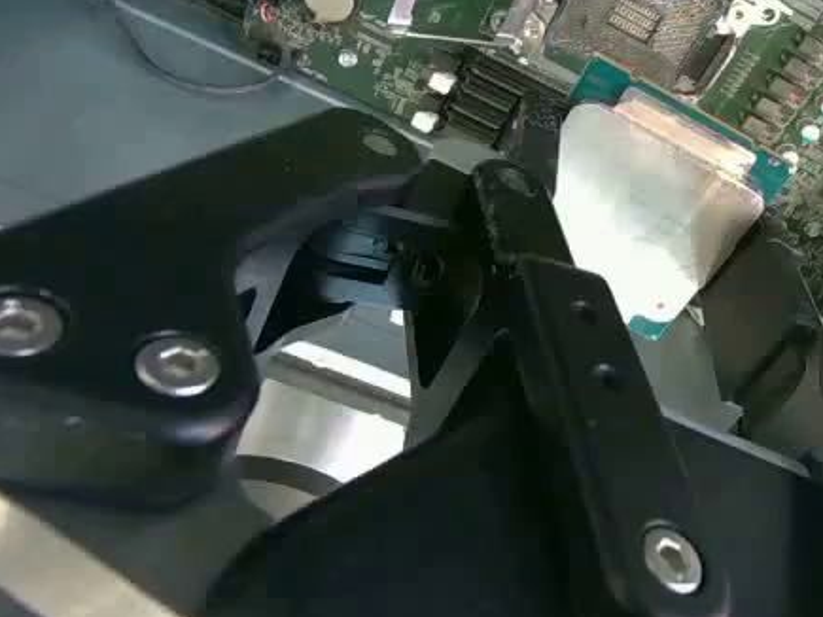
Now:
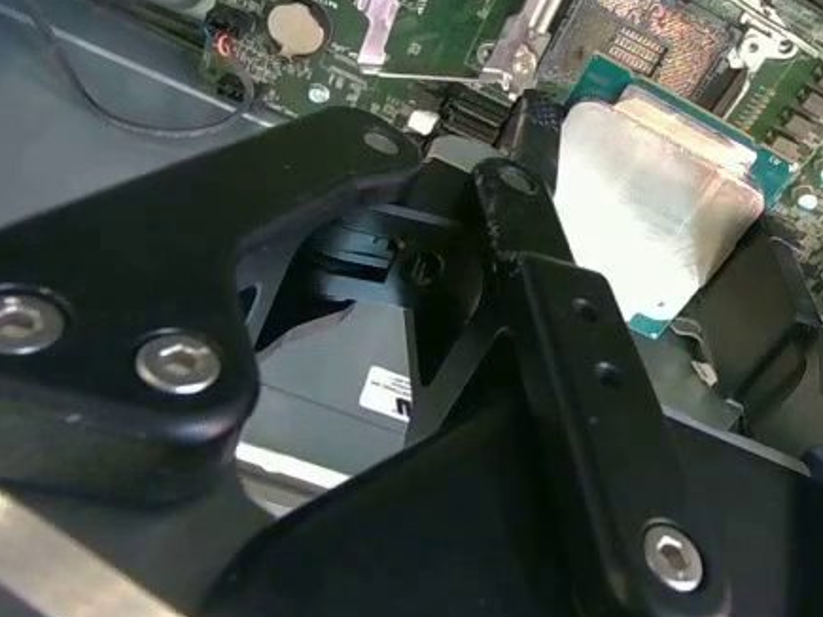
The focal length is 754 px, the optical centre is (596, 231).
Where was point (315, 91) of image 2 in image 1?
[344, 57]
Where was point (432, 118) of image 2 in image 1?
[450, 79]
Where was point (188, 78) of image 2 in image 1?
[230, 44]
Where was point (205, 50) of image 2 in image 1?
[245, 19]
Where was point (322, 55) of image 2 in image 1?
[351, 23]
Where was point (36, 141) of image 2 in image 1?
[104, 92]
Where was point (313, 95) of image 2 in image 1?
[342, 60]
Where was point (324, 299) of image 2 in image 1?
on the gripper
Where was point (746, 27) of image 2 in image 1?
out of view
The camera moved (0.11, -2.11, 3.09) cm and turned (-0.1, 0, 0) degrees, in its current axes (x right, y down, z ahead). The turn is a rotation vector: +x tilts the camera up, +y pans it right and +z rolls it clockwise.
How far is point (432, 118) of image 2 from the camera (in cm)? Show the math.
Same point in image 1: (450, 79)
Lens distortion: small
Without the rotation = (450, 79) rotated by (0.1, 0, 0) degrees = (450, 78)
Shift in y = 78 − 118 = -40 px
Pixels from centre = 78 − 231 = -153 px
Depth = (focal length × move down − pixels from centre × move ahead) / shift = (754 × (-2.11) − (-153) × 3.09) / (-40) = (-1590.94 − (-472.77)) / (-40) = -1118.17 / (-40) = 28.0 cm
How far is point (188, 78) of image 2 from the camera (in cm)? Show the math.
Same point in image 1: (230, 44)
Lens distortion: small
Without the rotation = (230, 44) rotated by (0.1, 0, 0) degrees = (230, 43)
Shift in x = 230 − 188 = 42 px
Pixels from centre = 230 − 596 = -366 px
Depth = (focal length × move right − pixels from centre × move ahead) / shift = (754 × 0.11 − (-366) × 3.09) / 42 = (82.94 − (-1130.94)) / 42 = 1213.88 / 42 = 28.9 cm
